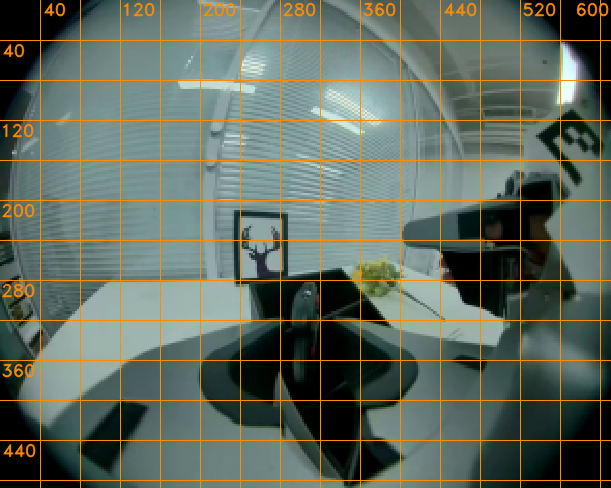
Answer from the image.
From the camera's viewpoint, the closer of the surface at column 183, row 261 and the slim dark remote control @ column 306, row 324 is the slim dark remote control @ column 306, row 324.
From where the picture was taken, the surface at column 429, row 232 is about 0.095 m away.
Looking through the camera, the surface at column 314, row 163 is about 0.455 m away.
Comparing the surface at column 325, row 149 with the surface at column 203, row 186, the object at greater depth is the surface at column 325, row 149.
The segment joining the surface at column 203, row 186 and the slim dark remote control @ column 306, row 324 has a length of 0.415 m.
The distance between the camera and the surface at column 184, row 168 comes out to 0.286 m.
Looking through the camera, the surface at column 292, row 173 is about 0.431 m away.
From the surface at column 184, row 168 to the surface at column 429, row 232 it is 0.502 m.
